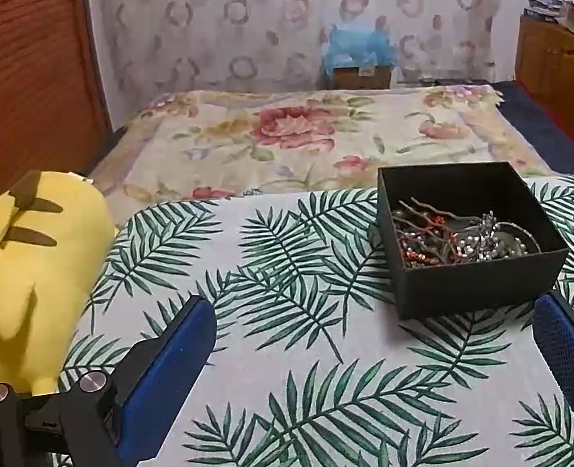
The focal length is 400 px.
Input: Is it the case that the point at <60, 294> is closer to the camera than the point at <83, 55>?
Output: Yes.
Input: If I drew a straight line from the point at <215, 193> to the point at <507, 388>, how long would it be?
Output: 81.3 centimeters.
Input: Which is nearer to the camera, would you say: the point at <507, 388> or the point at <215, 193>?
Output: The point at <507, 388>.
Input: Quick one: depth of the point at <140, 169>?
Output: 98.6 centimeters.
